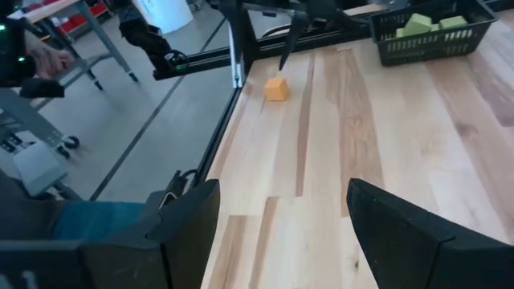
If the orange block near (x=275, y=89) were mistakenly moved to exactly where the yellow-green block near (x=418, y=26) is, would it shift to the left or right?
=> Right.
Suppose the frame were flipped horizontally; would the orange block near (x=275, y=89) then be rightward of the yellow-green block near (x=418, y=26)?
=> Yes.
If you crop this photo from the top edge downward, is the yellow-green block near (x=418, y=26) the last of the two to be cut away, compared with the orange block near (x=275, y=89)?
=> No.
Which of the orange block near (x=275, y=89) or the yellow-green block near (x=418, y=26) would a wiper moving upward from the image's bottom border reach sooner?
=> The orange block.
